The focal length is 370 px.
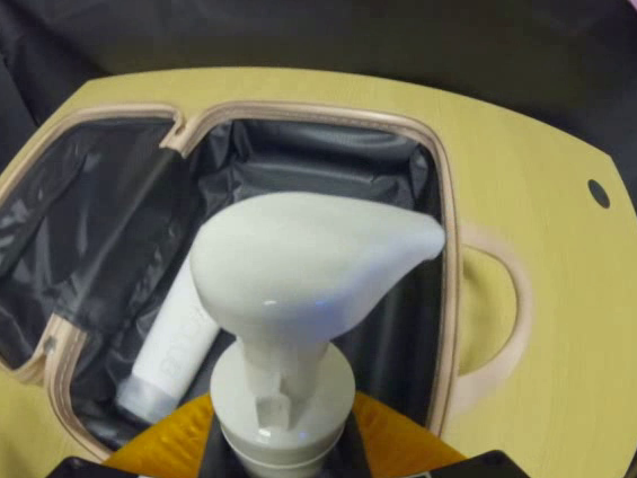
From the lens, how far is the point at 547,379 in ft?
0.863

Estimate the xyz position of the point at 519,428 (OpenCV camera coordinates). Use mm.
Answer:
(177, 175, 241)

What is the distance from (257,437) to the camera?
0.084 m

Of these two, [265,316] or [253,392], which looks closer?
[265,316]

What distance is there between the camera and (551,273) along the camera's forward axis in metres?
0.320

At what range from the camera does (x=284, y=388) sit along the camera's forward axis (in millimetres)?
82

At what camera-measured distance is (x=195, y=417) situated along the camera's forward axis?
0.340 feet

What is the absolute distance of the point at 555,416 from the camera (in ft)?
0.797

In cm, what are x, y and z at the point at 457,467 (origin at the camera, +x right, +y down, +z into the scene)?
(3.6, 6.1, 6.9)

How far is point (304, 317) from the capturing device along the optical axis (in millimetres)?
65

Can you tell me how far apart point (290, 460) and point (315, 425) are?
1.9 cm

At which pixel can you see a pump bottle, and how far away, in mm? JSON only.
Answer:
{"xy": [291, 316], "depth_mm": 64}

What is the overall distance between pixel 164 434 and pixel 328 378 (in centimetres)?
5.4

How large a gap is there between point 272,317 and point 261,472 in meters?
0.086

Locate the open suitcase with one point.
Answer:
[77,215]

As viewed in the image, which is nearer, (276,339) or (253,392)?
(276,339)

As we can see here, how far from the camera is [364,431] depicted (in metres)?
0.098

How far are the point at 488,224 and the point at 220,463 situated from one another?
0.348m
